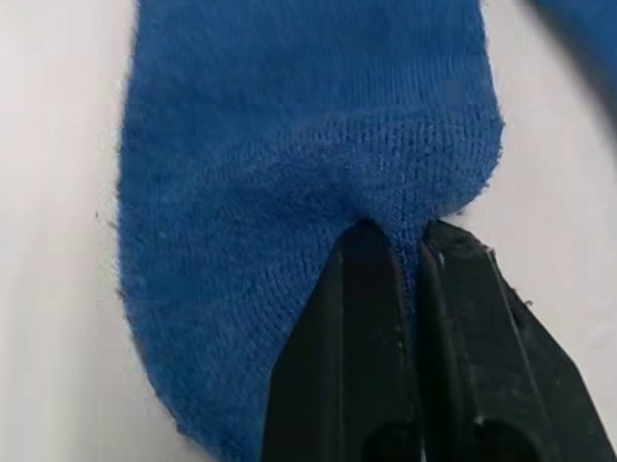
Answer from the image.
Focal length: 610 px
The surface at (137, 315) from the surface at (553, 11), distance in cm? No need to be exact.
roughly 11 cm
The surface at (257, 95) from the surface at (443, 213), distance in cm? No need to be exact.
roughly 4 cm
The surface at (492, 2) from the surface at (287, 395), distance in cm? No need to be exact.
roughly 11 cm
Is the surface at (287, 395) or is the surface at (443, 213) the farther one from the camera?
the surface at (443, 213)
